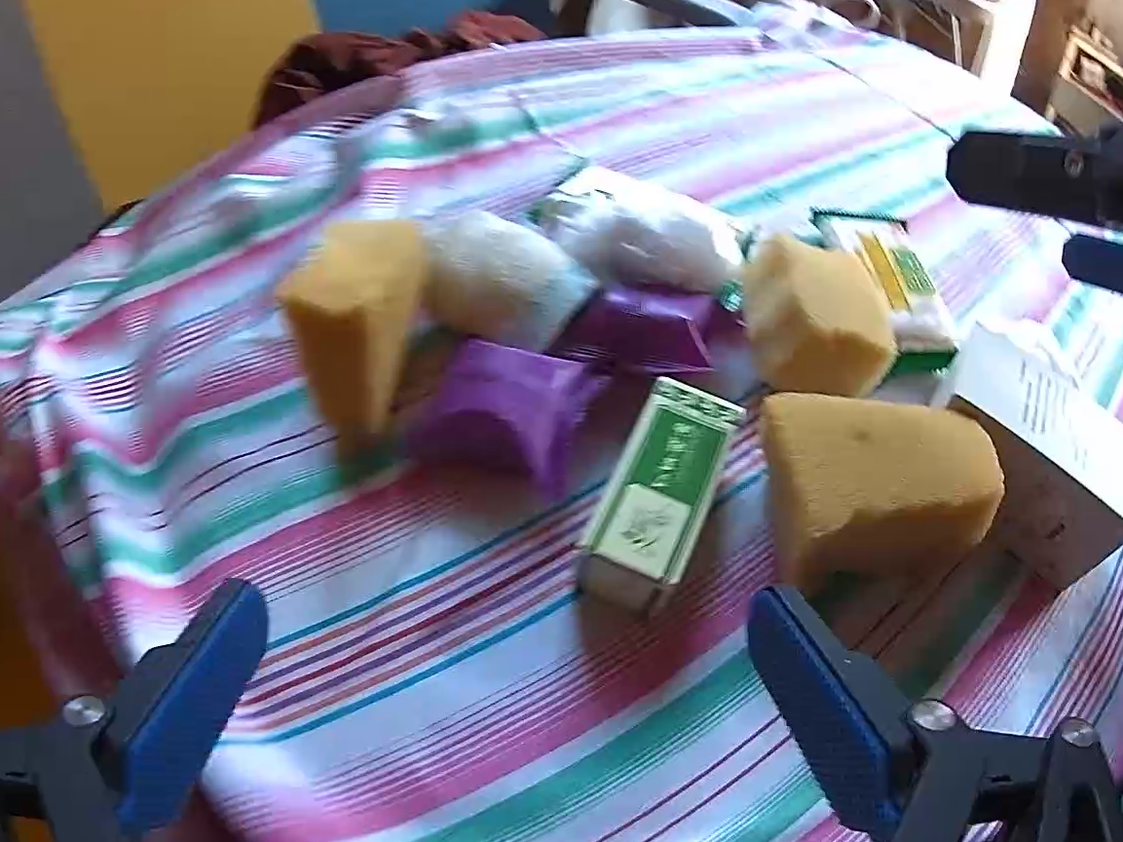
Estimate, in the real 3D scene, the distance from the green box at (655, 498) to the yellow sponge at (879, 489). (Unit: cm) Around 6.8 cm, point to point.
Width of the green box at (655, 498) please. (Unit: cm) My estimate is 3.2 cm.
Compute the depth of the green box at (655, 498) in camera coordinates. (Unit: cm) Looks like 17.4 cm.
